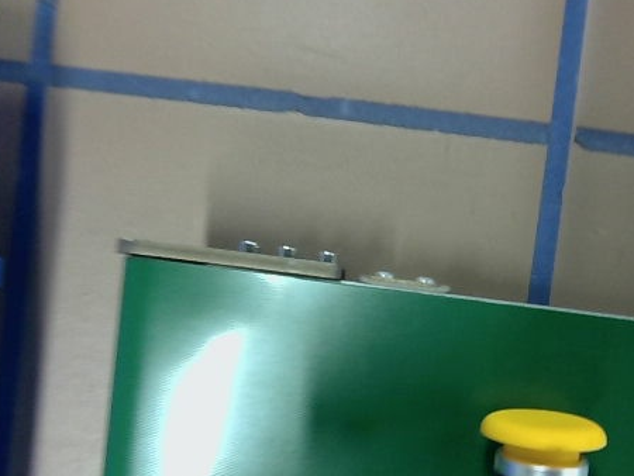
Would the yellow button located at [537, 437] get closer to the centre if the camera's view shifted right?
yes
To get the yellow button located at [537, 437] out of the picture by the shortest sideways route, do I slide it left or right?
right
